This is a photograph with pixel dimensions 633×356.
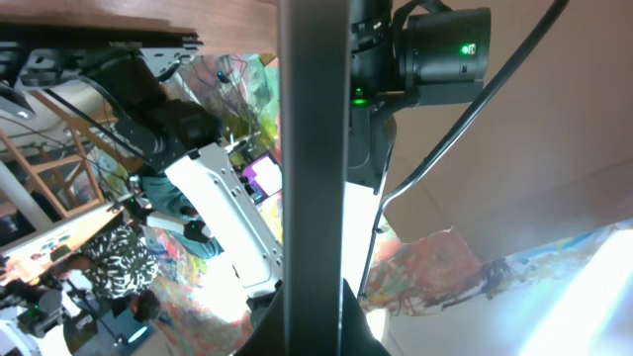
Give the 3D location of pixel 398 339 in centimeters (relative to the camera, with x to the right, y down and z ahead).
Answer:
(76.4, 151.7, 300.8)

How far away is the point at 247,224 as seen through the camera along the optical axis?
1.250 ft

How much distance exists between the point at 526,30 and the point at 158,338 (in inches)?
173.91

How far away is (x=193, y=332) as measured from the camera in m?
3.69

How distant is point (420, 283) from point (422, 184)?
7.334 feet

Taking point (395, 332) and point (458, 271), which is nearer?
point (458, 271)

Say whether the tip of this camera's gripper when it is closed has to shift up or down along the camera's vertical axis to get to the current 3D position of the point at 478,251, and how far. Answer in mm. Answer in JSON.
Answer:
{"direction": "down", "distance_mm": 166}

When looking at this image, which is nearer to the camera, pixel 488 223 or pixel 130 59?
pixel 130 59

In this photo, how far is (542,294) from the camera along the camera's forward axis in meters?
2.47

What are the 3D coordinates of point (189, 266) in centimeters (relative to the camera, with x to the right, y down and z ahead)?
(-132.7, 91.0, 332.0)

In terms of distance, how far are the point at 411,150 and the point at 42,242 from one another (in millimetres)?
1754

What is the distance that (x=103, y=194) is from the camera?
207.2cm

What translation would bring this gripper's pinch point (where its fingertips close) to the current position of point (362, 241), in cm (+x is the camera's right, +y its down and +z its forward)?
(4.7, 3.0, 22.9)

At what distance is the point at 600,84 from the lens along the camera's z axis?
64.2 centimetres

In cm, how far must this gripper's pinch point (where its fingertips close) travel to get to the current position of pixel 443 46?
21.5

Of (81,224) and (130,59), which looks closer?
(130,59)

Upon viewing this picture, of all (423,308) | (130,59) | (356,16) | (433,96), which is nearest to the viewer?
(356,16)

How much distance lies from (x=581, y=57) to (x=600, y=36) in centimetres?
4.5

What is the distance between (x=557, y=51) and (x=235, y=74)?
2.40 metres

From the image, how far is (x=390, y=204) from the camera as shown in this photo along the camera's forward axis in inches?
35.90

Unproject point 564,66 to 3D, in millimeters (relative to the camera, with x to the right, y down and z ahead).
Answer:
(509, -231, 653)

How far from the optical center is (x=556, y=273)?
7.885 ft

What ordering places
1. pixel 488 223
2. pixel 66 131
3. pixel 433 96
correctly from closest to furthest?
pixel 433 96
pixel 488 223
pixel 66 131

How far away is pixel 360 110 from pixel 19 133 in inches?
82.48

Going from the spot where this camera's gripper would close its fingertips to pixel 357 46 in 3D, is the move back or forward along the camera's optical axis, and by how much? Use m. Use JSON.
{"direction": "forward", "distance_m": 0.148}

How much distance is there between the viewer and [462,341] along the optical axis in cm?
276.1

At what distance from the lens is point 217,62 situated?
2656mm
